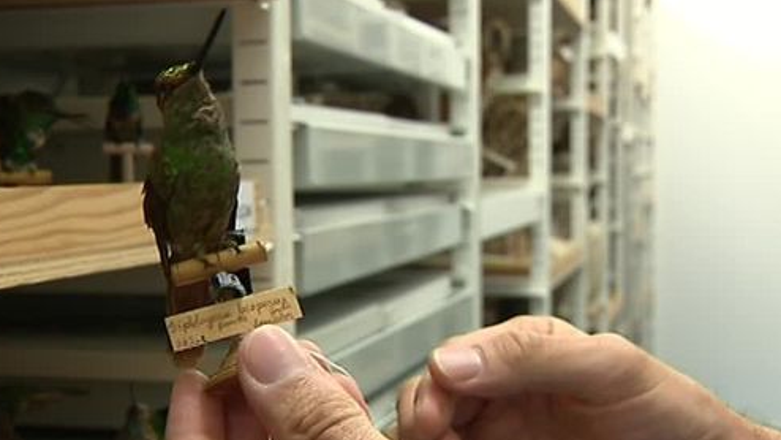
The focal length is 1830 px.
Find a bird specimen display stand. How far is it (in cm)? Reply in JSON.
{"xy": [225, 312], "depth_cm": 60.1}
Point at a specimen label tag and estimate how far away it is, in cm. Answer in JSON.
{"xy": [233, 318], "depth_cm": 60.3}
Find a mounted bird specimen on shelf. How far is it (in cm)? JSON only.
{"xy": [203, 220], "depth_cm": 59.5}
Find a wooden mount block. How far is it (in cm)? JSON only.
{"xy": [218, 263], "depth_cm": 59.8}
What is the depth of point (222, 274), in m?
0.60
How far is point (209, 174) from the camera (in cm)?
58.9
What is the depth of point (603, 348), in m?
0.80
